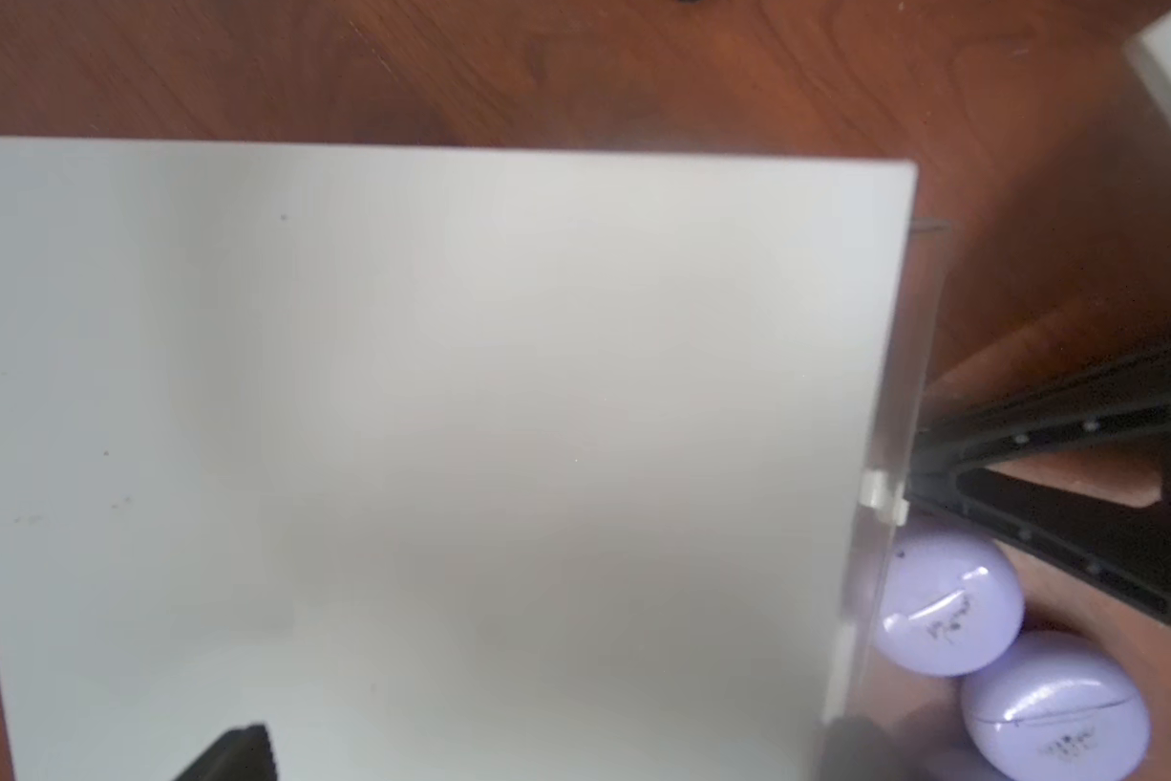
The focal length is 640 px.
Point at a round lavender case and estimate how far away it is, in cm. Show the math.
Pixel: (1054, 710)
Endpoints: (995, 766), (1120, 669)
Apparent size = sqrt((1120 - 995)^2 + (766 - 669)^2) = 158 px
Actual size ≈ 4.8 cm
Depth = focal length * actual size / apparent size = 640 * 4.8 / 158 = 19.4 cm
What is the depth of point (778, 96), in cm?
21.1
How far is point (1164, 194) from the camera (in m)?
0.186
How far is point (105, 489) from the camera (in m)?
0.118
